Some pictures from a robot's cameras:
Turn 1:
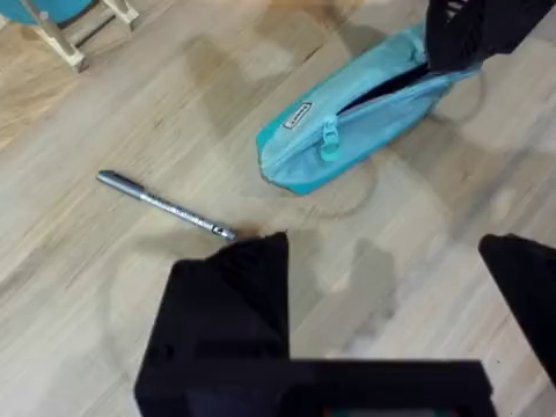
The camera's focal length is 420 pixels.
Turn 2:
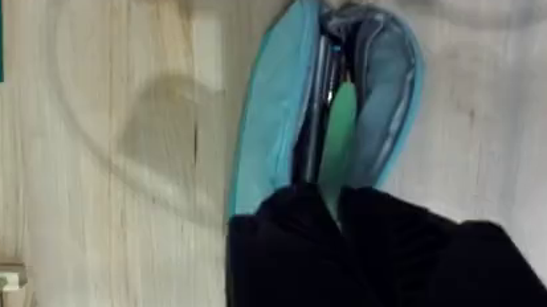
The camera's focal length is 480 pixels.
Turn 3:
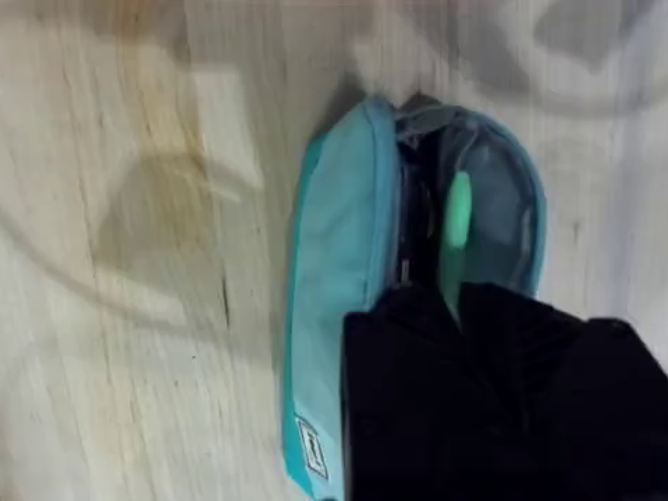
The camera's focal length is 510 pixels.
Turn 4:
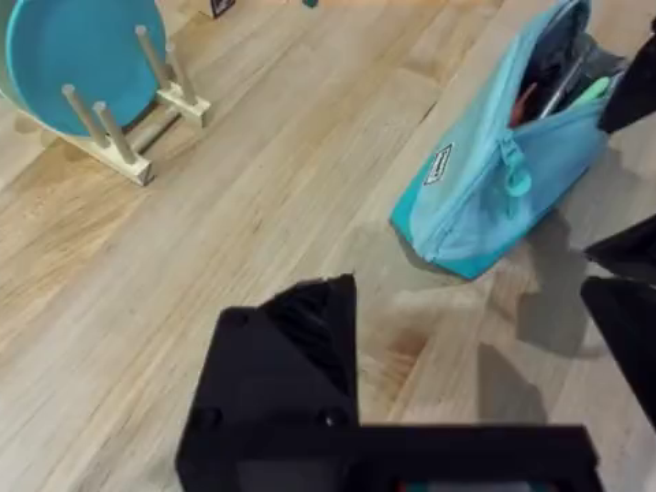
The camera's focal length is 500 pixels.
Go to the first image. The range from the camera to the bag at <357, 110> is 34.9 cm.
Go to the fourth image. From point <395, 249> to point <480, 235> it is 6.6 cm.
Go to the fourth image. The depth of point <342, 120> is 41.1 cm.
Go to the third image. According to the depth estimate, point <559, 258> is 30.7 cm from the camera.
